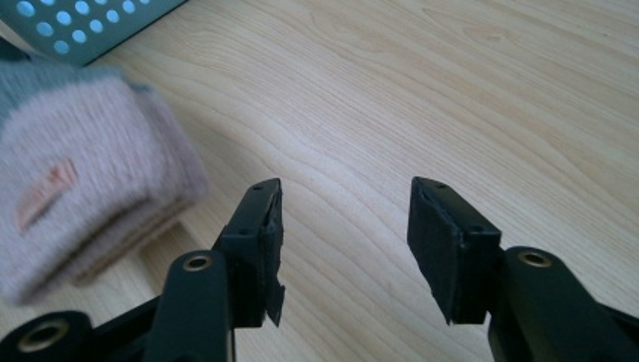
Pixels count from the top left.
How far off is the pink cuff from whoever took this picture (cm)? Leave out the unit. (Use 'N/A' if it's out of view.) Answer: 12.2
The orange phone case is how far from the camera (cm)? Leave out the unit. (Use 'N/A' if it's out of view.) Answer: N/A
